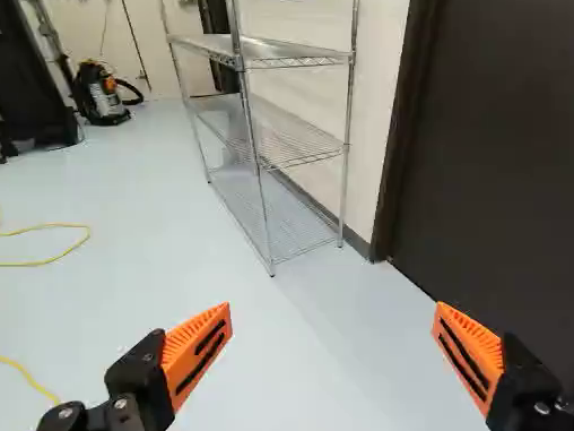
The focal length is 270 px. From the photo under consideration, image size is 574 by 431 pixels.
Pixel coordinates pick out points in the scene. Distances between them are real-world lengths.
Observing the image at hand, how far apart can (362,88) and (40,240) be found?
1.874m

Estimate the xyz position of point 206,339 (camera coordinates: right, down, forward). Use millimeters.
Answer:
(-47, 72, 156)

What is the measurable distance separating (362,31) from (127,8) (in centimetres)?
406.4

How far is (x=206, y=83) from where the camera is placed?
4.558 meters

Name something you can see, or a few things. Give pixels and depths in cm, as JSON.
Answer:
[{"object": "door", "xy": [531, 170], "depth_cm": 65.1}, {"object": "vacuum cleaner", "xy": [101, 93], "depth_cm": 341.5}]

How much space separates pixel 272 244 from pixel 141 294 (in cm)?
63.0

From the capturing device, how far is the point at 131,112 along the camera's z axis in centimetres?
395.3

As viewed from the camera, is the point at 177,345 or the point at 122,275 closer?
the point at 177,345

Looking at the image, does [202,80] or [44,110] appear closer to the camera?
[44,110]

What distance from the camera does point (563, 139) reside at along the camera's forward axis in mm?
578

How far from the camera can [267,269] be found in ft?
4.272

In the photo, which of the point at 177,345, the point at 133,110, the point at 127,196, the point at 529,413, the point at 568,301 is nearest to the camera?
the point at 529,413

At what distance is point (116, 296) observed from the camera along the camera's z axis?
4.139 ft

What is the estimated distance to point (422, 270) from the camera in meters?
1.100

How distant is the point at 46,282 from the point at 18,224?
71.4 centimetres

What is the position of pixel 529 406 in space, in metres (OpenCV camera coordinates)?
(0.094, 0.074, 0.083)

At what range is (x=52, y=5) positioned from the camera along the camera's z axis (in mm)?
3545

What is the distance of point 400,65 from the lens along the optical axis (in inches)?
32.74
